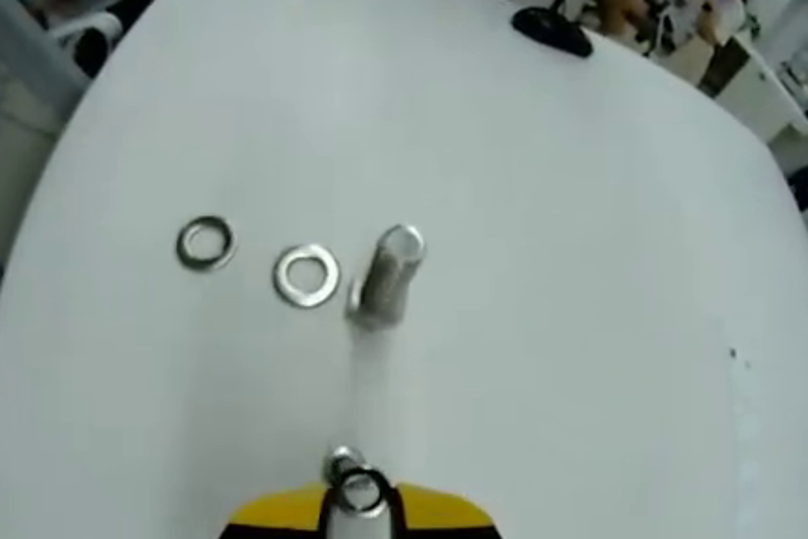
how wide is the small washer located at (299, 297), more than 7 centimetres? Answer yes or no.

no

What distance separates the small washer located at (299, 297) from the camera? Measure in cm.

about 20.9 centimetres

